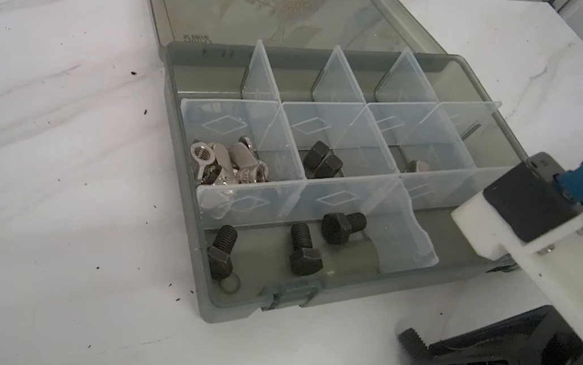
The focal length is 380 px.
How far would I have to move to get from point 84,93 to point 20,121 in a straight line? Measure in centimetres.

Best guess: 5.4 centimetres.

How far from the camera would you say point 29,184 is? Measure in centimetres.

Roughly 23.8 centimetres.

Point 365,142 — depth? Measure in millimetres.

Roughly 315 millimetres.

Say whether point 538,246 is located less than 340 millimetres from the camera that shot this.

Yes

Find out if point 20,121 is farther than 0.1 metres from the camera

Yes

